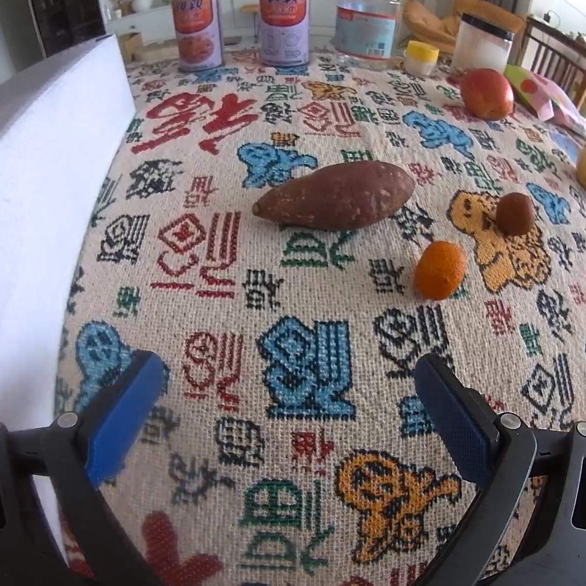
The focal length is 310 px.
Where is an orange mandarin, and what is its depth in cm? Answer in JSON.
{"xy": [440, 269], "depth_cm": 13.8}
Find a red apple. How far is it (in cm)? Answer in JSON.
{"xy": [488, 94], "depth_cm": 25.2}
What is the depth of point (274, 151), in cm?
23.2
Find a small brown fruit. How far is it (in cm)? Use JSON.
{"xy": [515, 214], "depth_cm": 17.0}
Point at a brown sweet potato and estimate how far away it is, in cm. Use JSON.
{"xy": [336, 196], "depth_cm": 16.0}
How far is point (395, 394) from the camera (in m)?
0.13
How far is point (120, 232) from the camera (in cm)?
18.7
